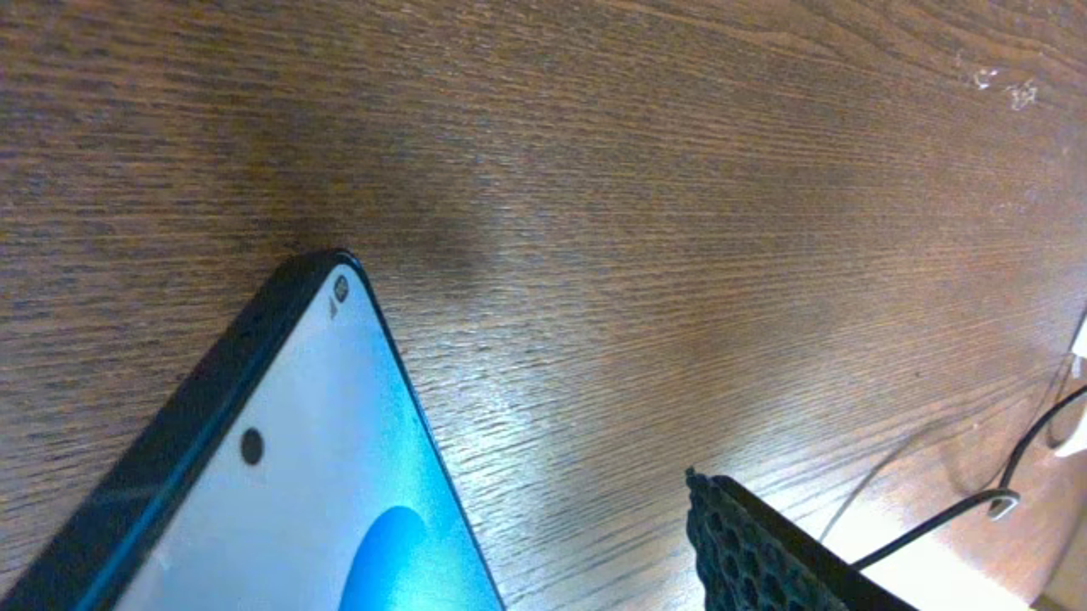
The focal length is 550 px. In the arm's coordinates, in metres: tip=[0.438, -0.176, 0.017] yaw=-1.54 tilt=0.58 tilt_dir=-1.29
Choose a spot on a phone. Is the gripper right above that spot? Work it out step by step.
Phone: at (274, 503)
Going straight down, the gripper lands at: (470, 429)
Error right in the picture ≈ -0.040 m
Error up in the picture ≈ 0.025 m, after correcting for the viewing angle (in raw pixels, the point is below the landing spot)
Picture right, in the arm's axes = (cos(yaw), sin(yaw)) = (cos(-1.54), sin(-1.54)) = (0.031, -1.000)
Picture up, in the arm's axes = (-sin(yaw), cos(yaw)) = (1.000, 0.031)
Move = error right × picture right + error up × picture up = -0.040 × (0.031, -1.000) + 0.025 × (1.000, 0.031) = (0.024, 0.041) m
Goal = tip + move = (0.438, -0.176) + (0.024, 0.041) = (0.462, -0.135) m
Length of the move = √(0.024² + 0.041²) = 0.048 m
Lined up (within 0.02 m)? 0.048 ≥ 0.02, so no
